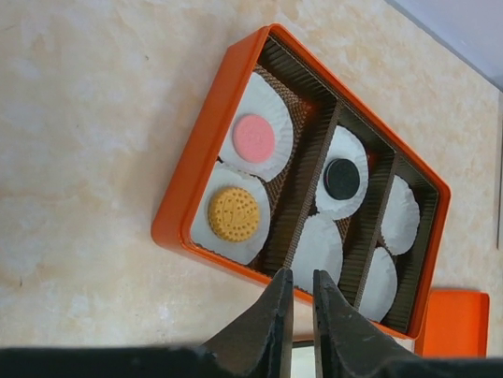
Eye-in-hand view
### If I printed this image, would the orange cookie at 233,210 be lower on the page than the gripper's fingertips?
no

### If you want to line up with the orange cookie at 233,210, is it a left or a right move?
left

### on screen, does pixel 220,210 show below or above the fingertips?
above

